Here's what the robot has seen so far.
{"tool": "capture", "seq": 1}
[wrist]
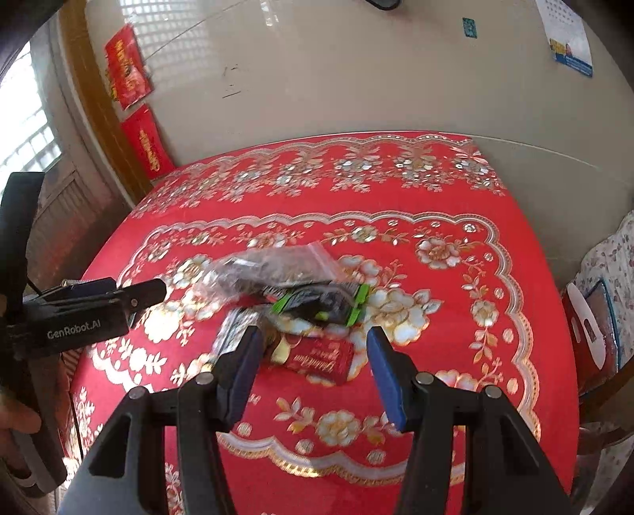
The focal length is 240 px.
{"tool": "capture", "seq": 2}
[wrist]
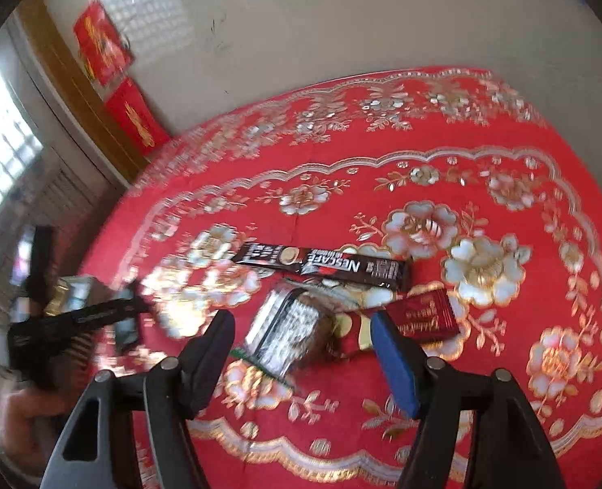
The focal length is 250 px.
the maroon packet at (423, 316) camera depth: 13.3 cm
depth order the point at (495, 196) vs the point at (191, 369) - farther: the point at (495, 196)
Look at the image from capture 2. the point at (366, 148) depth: 25.5 cm
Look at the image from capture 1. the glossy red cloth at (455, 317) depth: 18.0 cm
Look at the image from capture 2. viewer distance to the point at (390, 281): 15.3 cm
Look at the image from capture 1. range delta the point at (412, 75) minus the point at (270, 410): 18.8 cm
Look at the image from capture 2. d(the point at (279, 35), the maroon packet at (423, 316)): 53.2 cm
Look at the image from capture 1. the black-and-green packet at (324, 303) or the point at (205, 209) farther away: the point at (205, 209)
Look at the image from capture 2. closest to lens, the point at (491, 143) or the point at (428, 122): the point at (491, 143)
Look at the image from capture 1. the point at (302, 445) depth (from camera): 14.3 cm
